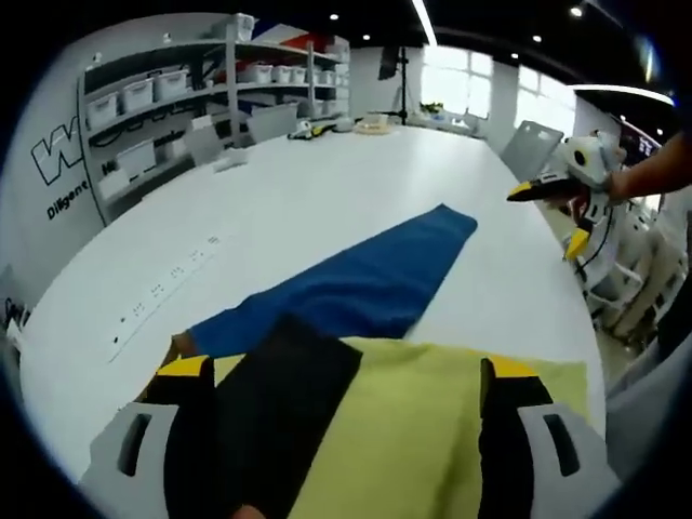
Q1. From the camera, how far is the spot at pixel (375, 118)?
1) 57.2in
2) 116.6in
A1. 1)

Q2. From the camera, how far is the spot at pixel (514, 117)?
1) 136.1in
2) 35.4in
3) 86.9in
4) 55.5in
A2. 1)

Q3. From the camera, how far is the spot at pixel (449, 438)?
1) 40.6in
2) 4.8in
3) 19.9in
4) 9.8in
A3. 2)

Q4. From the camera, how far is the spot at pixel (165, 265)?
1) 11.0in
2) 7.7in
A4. 1)

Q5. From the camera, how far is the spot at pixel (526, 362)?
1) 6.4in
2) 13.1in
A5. 1)

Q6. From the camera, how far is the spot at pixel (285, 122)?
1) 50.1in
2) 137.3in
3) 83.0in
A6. 1)

